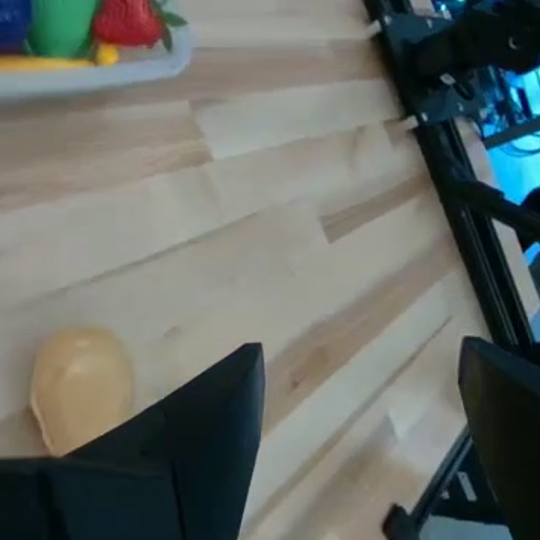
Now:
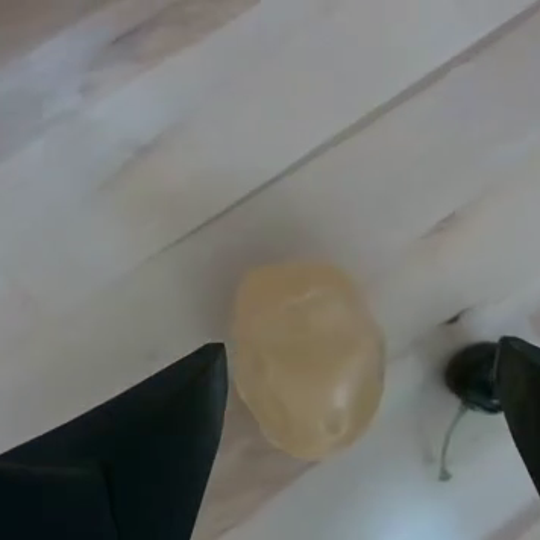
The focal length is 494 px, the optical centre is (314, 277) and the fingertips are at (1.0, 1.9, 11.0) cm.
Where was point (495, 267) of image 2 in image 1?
[200, 364]
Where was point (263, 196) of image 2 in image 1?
[62, 298]
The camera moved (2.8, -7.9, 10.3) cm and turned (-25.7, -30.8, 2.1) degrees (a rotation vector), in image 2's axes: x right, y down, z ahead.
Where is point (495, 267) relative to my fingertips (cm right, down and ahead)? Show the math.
In image 1: (200, 364)
Lens distortion: small
With the camera's turn undone = (200, 364) rotated by (25.7, 30.8, -2.1) degrees = (477, 131)
Shift in y = 131 − 267 = -136 px
Pixels from centre = 131 − 277 = -146 px
Depth = (focal length × move down − pixels from centre × move ahead) / shift = (494 × (-7.9) − (-146) × 10.3) / (-136) = (-3902.6 − (-1503.8)) / (-136) = -2398.8 / (-136) = 17.6 cm
Right of the camera = (x − centre x) × depth / focal length = (495 − 314) × 17.6 / 494 = 6.4 cm
Down from the camera = (y − centre y) × depth / focal length = (267 − 277) × 17.6 / 494 = -0.4 cm
Offset = (right, down, depth) − fingertips = (6.4, -0.4, 17.6) − (1.0, 1.9, 11.0) = (5.4, -2.3, 6.6) cm
Between the fingers? no
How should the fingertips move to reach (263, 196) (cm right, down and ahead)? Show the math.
In image 1: (62, 298)
Lens distortion: small
With the camera's turn undone = (62, 298) rotated by (25.7, 30.8, -2.1) degrees = (340, 75)
Shift in y = 75 − 196 = -121 px
Pixels from centre = 75 − 277 = -202 px
Depth = (focal length × move down − pixels from centre × move ahead) / shift = (494 × (-7.9) − (-202) × 10.3) / (-121) = (-3902.6 − (-2080.6)) / (-121) = -1822 / (-121) = 15.1 cm
Right of the camera = (x − centre x) × depth / focal length = (263 − 314) × 15.1 / 494 = -1.6 cm
Down from the camera = (y − centre y) × depth / focal length = (196 − 277) × 15.1 / 494 = -2.5 cm
Offset = (right, down, depth) − fingertips = (-1.6, -2.5, 15.1) − (1.0, 1.9, 11.0) = (-2.6, -4.4, 4.1) cm
Between the fingers? no
